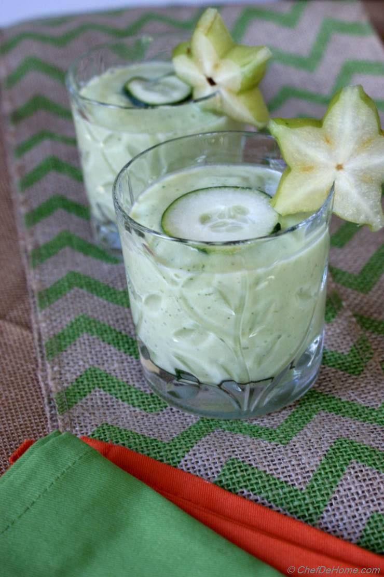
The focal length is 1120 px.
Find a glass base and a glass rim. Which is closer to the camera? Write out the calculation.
Glass base: pixel (232, 390), depth ≈ 45.2 cm
Glass rim: pixel (209, 243), depth ≈ 40.5 cm
Depths: 40.5 < 45.2
Closer: glass rim
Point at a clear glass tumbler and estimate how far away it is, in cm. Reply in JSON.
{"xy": [222, 286], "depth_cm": 41.6}
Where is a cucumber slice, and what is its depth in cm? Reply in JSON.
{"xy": [220, 215], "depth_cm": 43.3}
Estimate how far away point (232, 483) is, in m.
0.43
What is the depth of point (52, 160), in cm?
65.6
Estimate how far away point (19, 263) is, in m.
0.57
